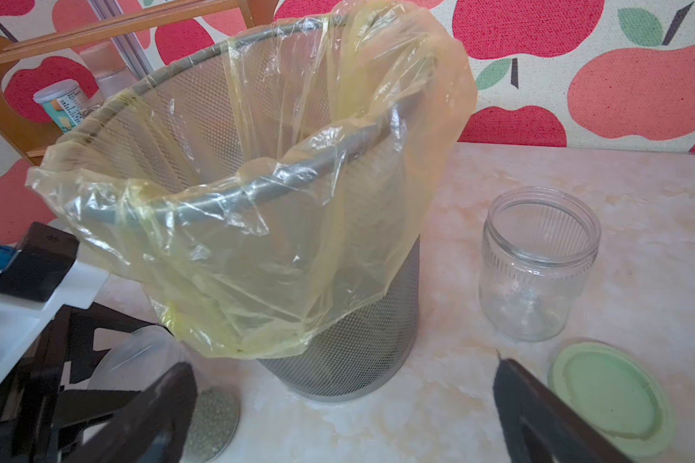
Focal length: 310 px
- Please state the horizontal and vertical adjustment that aligns the gripper's axis with the mung beans near (213, 419). I need it in mm.
= left: 116, down: 203
- From the tips of the fingers, how far forward along the approach axis is the mung beans near (213, 419) (mm)? Leave out the unit.
= 107
